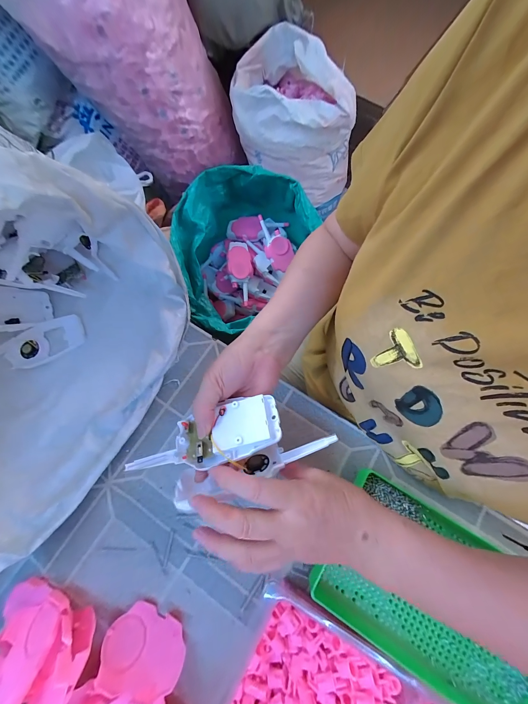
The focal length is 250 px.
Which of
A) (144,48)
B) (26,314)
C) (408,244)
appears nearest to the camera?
(408,244)

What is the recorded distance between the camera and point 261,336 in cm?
28.7

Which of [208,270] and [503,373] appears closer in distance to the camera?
[503,373]

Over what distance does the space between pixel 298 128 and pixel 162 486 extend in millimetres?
1034

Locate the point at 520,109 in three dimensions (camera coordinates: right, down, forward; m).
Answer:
(0.136, -0.129, 0.135)

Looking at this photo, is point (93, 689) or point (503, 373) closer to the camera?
point (503, 373)

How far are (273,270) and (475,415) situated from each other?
22.38 inches

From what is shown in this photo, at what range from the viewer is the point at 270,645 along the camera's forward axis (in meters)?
0.266

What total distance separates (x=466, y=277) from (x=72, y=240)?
48.3 cm

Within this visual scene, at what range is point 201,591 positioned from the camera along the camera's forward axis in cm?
30.4

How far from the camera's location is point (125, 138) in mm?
974

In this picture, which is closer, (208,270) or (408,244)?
(408,244)

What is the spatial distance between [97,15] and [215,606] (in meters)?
1.168

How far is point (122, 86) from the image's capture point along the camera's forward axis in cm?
70.7

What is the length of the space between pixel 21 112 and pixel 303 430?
1.333 m

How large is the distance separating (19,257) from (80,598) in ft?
1.444

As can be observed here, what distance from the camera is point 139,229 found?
0.305 meters

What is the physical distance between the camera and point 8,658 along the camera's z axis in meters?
0.269

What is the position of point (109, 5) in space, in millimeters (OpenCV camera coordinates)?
(-368, -826, 607)

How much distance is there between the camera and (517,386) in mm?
159

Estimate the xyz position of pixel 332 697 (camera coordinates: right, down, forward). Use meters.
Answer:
(0.067, 0.339, 0.250)

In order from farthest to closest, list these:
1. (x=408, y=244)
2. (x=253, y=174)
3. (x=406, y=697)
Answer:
(x=253, y=174) > (x=406, y=697) > (x=408, y=244)

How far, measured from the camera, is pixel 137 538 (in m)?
0.320
